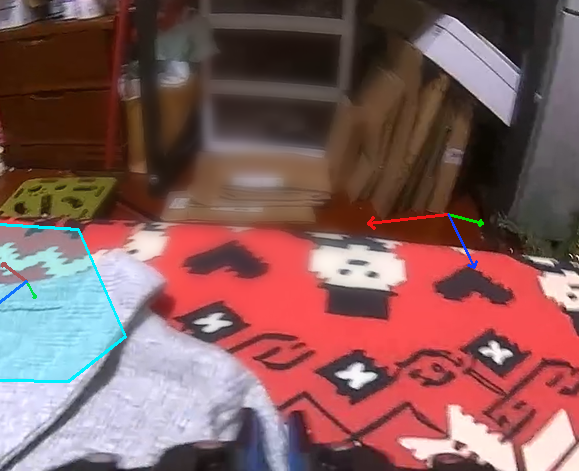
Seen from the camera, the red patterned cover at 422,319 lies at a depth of 23 cm.
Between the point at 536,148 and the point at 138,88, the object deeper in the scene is the point at 138,88.
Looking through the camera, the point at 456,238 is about 126 cm away.
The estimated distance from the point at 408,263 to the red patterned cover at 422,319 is 4 cm.
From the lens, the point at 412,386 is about 19 cm away.
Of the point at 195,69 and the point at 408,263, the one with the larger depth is the point at 195,69.
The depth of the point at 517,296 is 25 cm.
